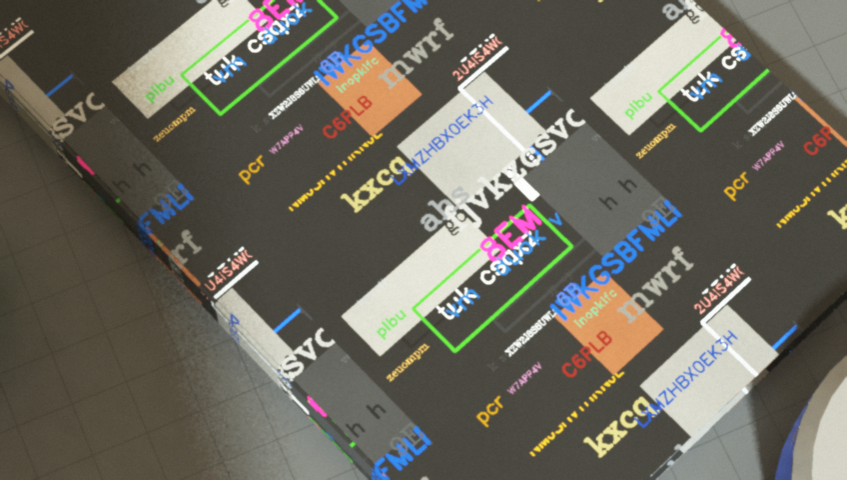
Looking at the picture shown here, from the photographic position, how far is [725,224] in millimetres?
563

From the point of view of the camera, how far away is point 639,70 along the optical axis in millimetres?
578

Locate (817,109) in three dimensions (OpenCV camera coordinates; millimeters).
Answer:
(106, -35, 592)

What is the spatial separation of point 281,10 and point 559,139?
8.2cm

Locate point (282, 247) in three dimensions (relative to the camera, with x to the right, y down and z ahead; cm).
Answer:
(-3.6, 0.2, 55.8)

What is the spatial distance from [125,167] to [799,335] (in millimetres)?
179

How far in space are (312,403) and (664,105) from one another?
12.2 cm

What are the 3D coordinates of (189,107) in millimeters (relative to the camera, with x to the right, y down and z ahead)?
(-61, -34, 571)

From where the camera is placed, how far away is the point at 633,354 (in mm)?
550

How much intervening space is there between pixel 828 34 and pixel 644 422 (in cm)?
12.9

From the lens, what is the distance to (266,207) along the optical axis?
56.2 centimetres

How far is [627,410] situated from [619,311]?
0.026 m

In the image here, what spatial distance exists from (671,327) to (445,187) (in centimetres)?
6.8

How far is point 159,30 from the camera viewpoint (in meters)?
0.579

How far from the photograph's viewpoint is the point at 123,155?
0.566 meters

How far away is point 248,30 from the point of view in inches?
22.83

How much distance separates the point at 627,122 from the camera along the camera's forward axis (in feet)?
1.878

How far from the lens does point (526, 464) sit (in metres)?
0.539
